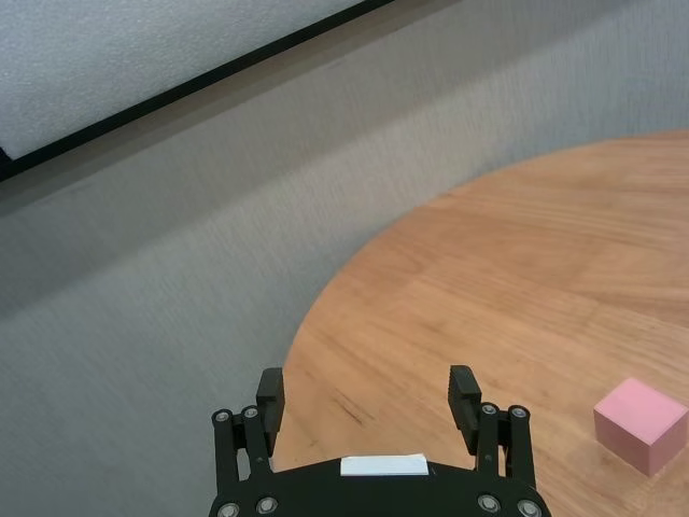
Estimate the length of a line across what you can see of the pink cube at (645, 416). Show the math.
True size ≈ 4.1 cm
Endpoints: (619, 456), (661, 394)
Size in pixels = √((661 - 619)² + (456 - 394)²) = 75 px
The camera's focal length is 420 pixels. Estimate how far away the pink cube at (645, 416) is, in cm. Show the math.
Depth = focal length · true size / size in pixels = 420 · 4.1 / 75 = 23.0 cm
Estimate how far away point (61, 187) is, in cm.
41.5
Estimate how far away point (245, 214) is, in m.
0.49
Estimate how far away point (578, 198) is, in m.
0.44
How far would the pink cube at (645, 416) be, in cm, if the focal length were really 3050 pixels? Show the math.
Depth = focal length · true size / size in pixels = 3050 · 4.1 / 75 = 166.7 cm
